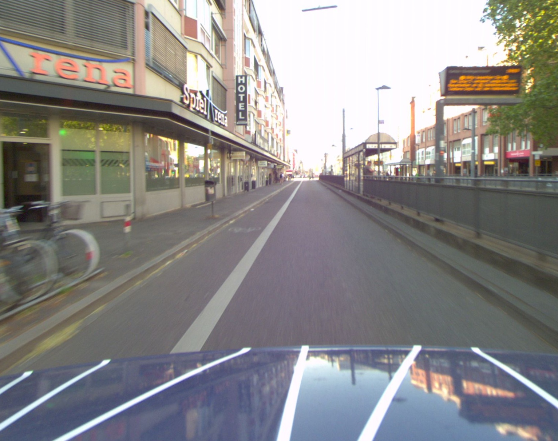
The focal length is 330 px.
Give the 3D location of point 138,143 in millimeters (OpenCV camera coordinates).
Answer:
(-4194, -2358, 10128)

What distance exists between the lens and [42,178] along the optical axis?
9134 mm

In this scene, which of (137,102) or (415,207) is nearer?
(415,207)

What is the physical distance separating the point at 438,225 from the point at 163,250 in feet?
18.7

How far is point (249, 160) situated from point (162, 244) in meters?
17.8

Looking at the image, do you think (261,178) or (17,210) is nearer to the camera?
(17,210)

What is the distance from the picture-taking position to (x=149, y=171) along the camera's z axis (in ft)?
36.2

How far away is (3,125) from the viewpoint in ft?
27.1

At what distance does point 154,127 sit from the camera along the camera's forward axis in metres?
10.3

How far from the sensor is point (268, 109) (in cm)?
3976

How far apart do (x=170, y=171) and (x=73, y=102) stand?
4813 mm

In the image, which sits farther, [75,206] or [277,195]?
[277,195]

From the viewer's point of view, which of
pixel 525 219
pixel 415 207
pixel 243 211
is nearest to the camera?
pixel 525 219

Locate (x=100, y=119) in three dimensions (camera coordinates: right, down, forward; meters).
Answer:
(-4.64, -2.66, 8.84)

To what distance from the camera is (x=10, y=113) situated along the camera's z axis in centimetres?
822

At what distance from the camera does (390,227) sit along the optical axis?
8.85 metres

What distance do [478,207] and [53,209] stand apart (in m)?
9.87

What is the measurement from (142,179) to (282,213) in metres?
5.72

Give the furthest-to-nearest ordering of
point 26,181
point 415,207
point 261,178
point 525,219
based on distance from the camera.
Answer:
point 261,178
point 26,181
point 415,207
point 525,219

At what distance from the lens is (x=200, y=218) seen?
1192 cm

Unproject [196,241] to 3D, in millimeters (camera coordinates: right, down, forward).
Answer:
(-1940, 459, 8242)

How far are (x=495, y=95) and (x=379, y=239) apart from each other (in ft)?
13.4

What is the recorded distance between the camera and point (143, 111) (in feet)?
29.6
